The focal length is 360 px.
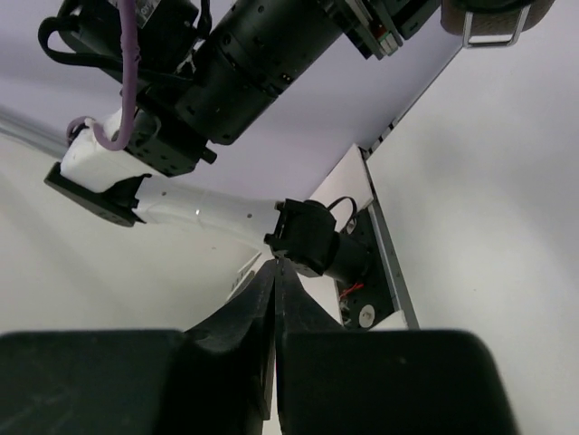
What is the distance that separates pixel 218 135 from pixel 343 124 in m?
0.50

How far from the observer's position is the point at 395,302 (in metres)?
0.42

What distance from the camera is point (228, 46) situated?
0.20 metres

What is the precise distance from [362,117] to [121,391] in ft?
2.30

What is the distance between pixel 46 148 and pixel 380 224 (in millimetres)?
594

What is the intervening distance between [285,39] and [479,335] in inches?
11.26

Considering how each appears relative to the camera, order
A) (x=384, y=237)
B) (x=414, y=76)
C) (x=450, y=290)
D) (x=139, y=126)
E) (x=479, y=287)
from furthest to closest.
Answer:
(x=414, y=76), (x=384, y=237), (x=450, y=290), (x=479, y=287), (x=139, y=126)

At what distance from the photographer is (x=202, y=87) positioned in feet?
0.72

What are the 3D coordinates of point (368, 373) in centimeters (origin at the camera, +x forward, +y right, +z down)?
(3.1, 0.7, 1.3)

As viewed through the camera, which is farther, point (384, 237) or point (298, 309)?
point (384, 237)

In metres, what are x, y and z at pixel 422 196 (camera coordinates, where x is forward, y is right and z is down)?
(0.461, 0.169, -0.031)

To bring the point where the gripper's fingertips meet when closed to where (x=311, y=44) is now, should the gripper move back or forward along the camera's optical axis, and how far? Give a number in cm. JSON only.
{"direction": "forward", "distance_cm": 5.6}

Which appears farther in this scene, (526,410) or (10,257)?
(10,257)

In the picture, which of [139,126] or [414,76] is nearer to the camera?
[139,126]

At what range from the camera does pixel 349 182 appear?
2.125ft

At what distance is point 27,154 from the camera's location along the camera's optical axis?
0.66m

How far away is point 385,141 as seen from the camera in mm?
604

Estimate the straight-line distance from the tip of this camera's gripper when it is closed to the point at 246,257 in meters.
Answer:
0.80

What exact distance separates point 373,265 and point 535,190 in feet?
0.71

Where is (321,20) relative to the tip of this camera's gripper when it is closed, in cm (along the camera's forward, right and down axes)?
(4.5, 2.2, -12.8)

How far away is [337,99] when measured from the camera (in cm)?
66.0

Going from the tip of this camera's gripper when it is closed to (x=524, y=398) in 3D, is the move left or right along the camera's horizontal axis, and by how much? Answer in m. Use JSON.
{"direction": "right", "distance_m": 0.176}

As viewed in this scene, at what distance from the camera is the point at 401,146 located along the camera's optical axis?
1.828 feet

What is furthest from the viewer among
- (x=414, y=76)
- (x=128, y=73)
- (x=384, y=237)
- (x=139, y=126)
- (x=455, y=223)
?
(x=414, y=76)

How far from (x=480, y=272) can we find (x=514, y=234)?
0.150 feet

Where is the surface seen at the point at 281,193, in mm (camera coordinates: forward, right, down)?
(816, -22, -61)

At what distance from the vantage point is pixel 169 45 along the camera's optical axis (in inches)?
7.77
